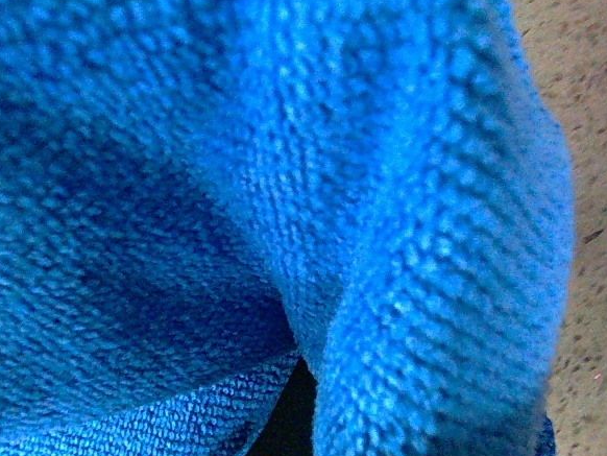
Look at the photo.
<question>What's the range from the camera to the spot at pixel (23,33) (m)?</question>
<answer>0.054</answer>
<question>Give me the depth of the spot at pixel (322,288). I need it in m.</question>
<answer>0.066</answer>
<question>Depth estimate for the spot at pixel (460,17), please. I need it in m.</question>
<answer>0.052</answer>
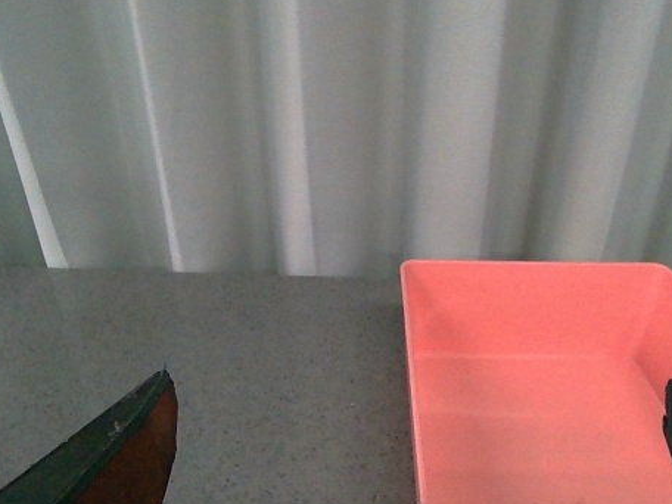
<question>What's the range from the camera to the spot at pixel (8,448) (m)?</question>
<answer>0.485</answer>
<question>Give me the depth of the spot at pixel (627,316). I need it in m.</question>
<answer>0.537</answer>
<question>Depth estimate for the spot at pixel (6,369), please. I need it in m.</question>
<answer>0.573</answer>
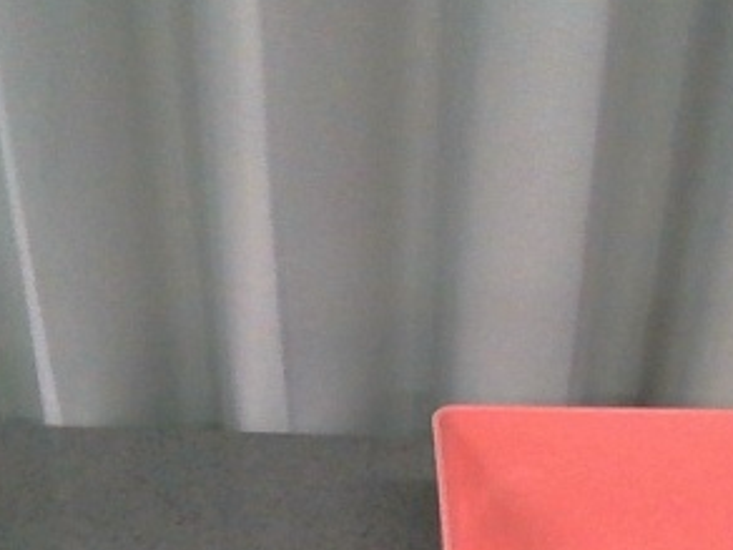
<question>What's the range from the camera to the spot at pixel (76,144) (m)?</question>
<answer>0.642</answer>
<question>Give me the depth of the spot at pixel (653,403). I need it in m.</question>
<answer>0.730</answer>
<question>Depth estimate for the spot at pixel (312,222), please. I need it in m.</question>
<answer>0.646</answer>
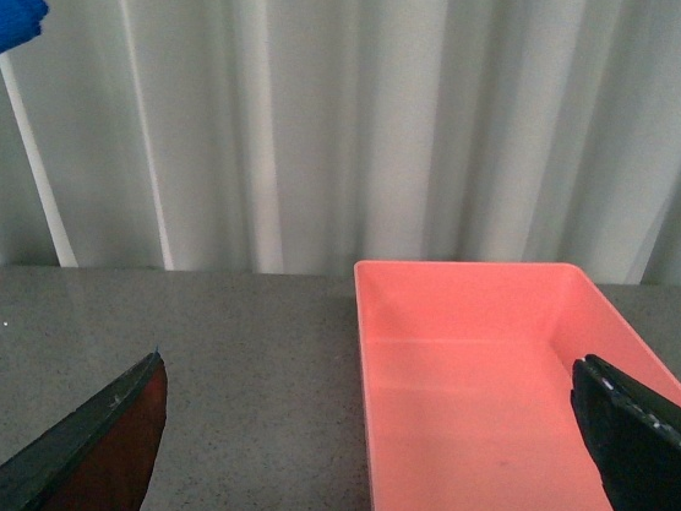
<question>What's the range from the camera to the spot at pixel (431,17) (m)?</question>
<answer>0.530</answer>
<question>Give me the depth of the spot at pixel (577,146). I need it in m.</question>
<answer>0.633</answer>
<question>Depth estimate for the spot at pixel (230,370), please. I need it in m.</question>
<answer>0.523</answer>
